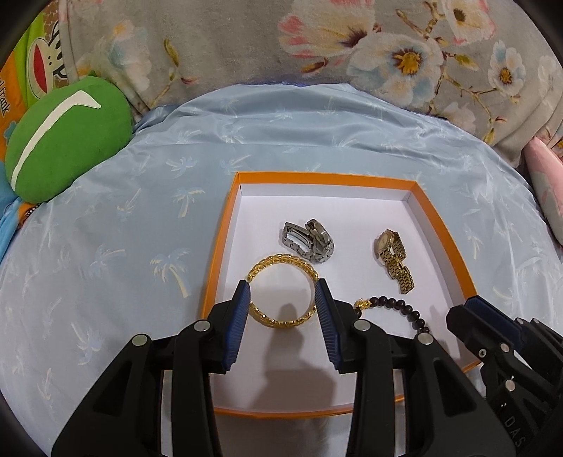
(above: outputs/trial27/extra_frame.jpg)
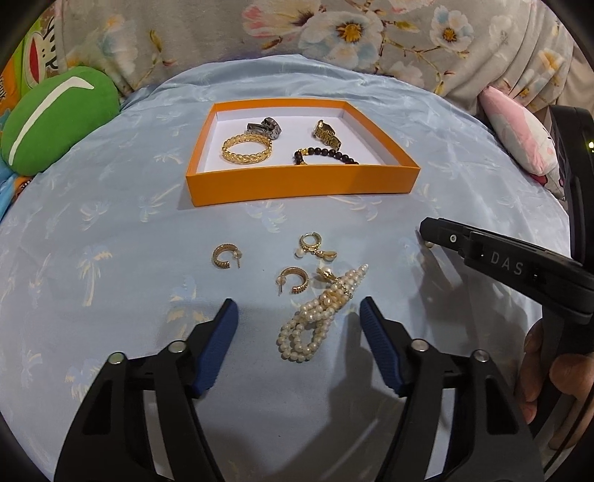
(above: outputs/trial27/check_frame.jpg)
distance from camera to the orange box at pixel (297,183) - 17.7 centimeters
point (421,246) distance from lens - 16.4 centimeters
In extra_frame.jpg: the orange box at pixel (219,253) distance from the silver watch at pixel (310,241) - 7.5 centimeters
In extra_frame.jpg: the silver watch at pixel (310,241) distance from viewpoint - 18.1 centimeters
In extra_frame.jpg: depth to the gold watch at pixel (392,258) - 16.8 centimeters
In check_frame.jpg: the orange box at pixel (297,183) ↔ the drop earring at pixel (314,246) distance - 5.6 centimeters
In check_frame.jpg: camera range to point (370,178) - 18.6 centimeters
